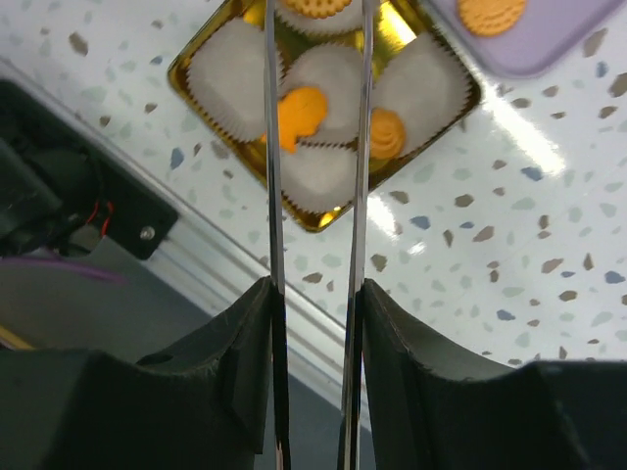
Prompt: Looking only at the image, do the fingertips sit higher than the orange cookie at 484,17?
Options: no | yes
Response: no

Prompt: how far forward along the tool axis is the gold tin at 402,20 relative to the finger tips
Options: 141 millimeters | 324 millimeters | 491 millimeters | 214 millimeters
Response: 214 millimeters

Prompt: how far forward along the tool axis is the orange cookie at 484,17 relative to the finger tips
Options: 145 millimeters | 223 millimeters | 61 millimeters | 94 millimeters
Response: 223 millimeters

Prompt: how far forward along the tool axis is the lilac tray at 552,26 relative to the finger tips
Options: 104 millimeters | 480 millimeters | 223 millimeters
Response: 223 millimeters

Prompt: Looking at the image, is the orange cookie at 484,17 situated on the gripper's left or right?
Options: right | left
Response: right

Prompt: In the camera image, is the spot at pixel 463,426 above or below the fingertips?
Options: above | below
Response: below

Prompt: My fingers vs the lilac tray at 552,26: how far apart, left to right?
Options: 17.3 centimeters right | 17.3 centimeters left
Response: 17.3 centimeters right

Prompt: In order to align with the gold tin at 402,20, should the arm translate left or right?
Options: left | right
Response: right

